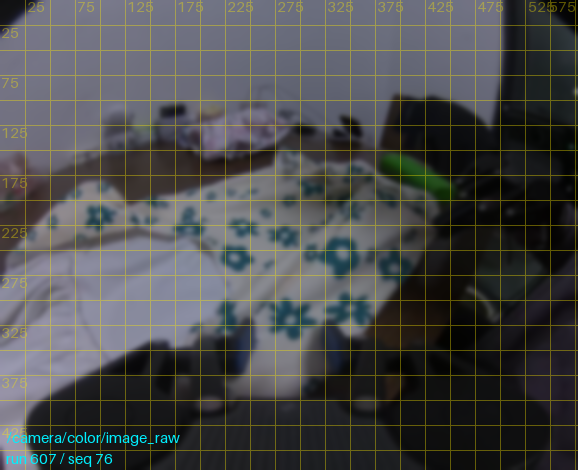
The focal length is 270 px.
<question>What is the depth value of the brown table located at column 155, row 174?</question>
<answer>The brown table located at column 155, row 174 is at a depth of 41.2 centimetres.</answer>
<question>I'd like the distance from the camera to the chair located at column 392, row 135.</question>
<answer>Relative to the camera, the chair located at column 392, row 135 sits at a depth of 97.1 centimetres.</answer>
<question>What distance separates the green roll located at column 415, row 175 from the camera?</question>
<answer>The green roll located at column 415, row 175 lies at roughly 41.5 centimetres from the camera.</answer>
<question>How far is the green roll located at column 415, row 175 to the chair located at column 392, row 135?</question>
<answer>Taking depth into account, the green roll located at column 415, row 175 and the chair located at column 392, row 135 are 70.0 centimetres apart.</answer>
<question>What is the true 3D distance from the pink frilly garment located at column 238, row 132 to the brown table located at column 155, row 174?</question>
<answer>In the real scene, the pink frilly garment located at column 238, row 132 and the brown table located at column 155, row 174 are separated by 16.7 centimetres, point to point.</answer>
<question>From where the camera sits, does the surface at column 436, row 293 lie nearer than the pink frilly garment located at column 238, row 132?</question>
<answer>Yes</answer>
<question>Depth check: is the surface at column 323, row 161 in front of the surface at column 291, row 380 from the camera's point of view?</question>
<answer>No</answer>
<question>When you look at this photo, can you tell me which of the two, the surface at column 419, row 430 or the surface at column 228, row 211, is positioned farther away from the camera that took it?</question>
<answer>When the surface at column 419, row 430 and the surface at column 228, row 211 are compared by camera distance, the farther is the surface at column 228, row 211.</answer>
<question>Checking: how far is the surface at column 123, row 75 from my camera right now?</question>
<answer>The surface at column 123, row 75 has a depth from the camera of 48.5 centimetres.</answer>
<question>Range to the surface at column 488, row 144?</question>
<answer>Along the camera's viewing axis, the surface at column 488, row 144 is 67.5 centimetres out.</answer>
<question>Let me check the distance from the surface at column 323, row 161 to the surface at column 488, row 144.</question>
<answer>A straight line from the surface at column 323, row 161 to the surface at column 488, row 144 would be 68.5 centimetres long.</answer>
